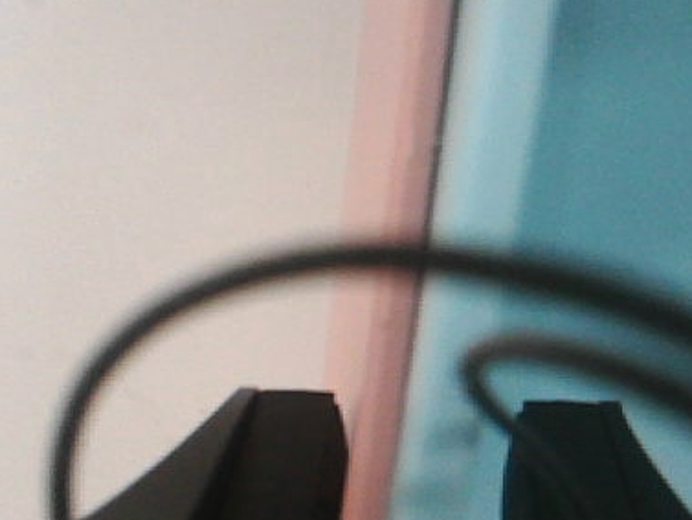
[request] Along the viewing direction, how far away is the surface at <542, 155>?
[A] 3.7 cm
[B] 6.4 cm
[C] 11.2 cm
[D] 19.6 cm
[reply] [D] 19.6 cm
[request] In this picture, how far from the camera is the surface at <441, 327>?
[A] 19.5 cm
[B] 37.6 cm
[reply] [A] 19.5 cm
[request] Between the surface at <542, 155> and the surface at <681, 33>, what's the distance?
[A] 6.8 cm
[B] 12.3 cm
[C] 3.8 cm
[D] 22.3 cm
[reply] [C] 3.8 cm
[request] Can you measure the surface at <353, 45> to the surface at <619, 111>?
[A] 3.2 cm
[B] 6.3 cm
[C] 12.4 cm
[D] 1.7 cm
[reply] [B] 6.3 cm
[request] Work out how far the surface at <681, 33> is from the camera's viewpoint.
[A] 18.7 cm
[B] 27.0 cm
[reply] [A] 18.7 cm
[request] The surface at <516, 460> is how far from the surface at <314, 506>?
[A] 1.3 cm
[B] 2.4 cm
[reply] [B] 2.4 cm
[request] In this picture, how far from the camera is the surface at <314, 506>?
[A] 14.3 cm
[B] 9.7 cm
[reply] [B] 9.7 cm
